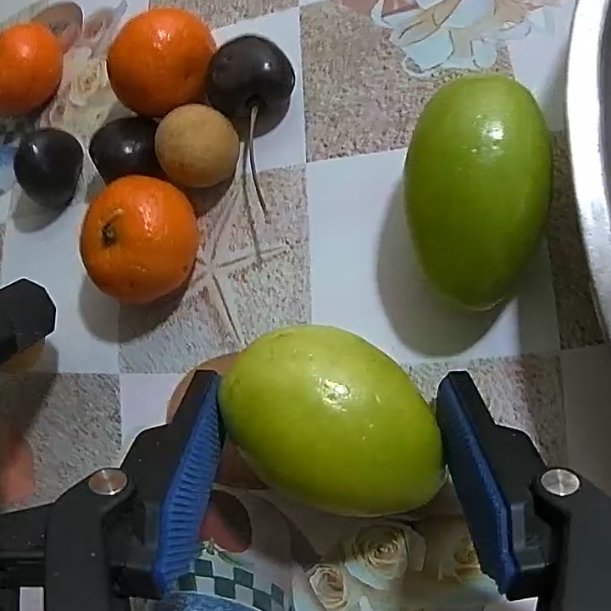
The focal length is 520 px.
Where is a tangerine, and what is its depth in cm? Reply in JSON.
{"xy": [139, 231], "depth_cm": 13.4}
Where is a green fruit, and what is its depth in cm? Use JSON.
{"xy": [327, 419], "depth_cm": 9.6}
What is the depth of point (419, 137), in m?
0.118
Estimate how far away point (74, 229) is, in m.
0.176
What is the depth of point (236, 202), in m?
0.159
